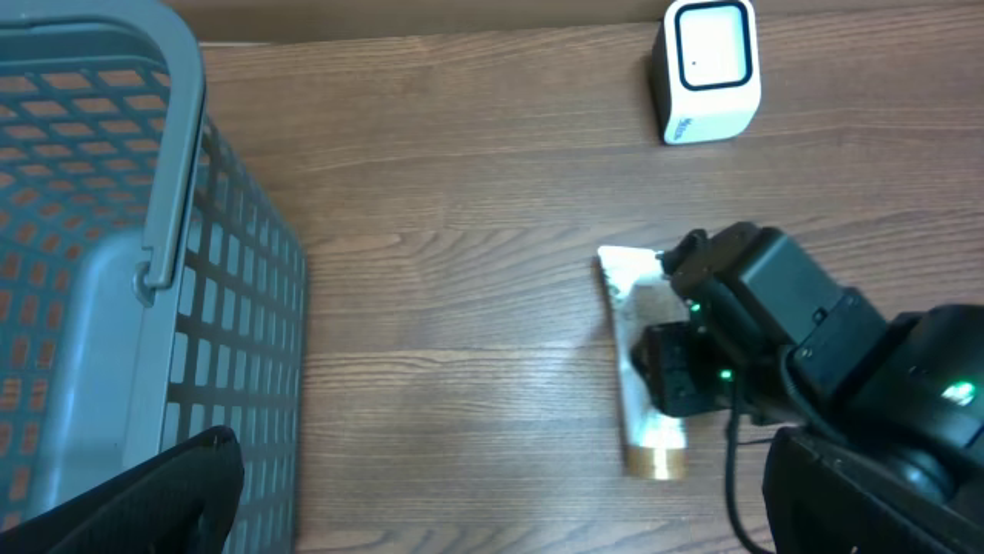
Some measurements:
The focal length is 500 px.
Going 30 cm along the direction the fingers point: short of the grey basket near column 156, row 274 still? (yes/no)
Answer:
no
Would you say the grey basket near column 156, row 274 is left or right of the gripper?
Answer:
left
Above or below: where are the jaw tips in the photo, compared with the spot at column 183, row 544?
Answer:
above
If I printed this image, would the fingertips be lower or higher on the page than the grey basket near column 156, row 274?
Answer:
lower
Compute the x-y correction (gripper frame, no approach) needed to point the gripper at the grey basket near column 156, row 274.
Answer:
left 15.4 cm / down 2.6 cm
